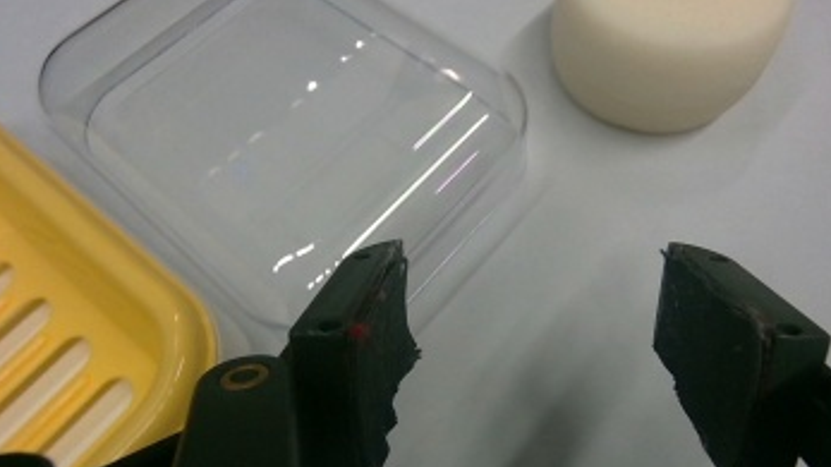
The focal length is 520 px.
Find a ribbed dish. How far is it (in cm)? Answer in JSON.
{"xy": [63, 338], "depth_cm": 13.7}
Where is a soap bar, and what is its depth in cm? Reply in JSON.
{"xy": [671, 46], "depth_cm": 12.9}
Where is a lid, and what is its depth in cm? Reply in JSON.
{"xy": [290, 132], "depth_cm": 16.8}
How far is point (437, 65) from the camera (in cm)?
17.7
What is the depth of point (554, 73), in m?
0.174
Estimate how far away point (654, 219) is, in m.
0.151
